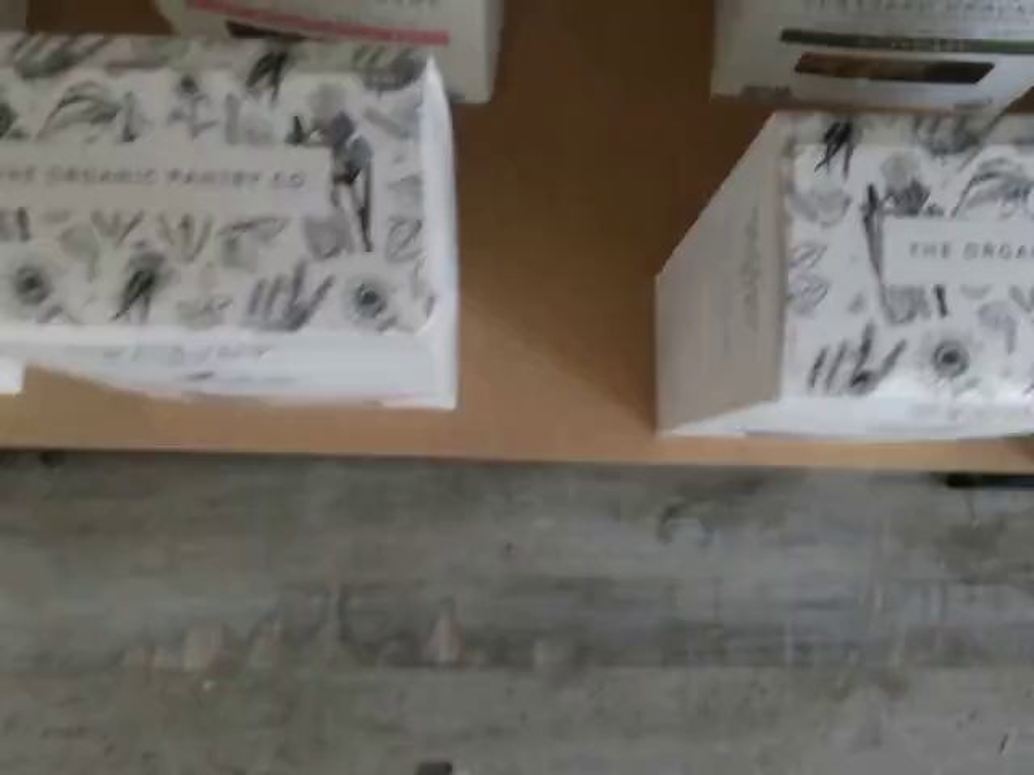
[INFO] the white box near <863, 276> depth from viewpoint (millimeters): 211
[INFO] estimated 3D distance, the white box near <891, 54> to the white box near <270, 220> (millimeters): 257
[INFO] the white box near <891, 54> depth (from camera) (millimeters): 359
